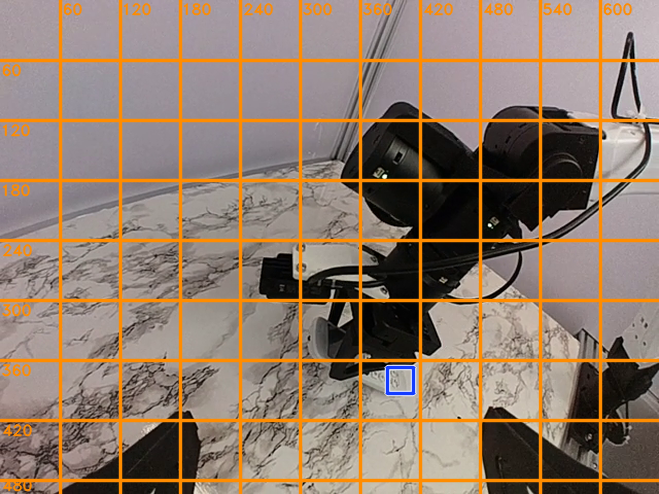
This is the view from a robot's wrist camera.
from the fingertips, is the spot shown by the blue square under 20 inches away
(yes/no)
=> Yes.
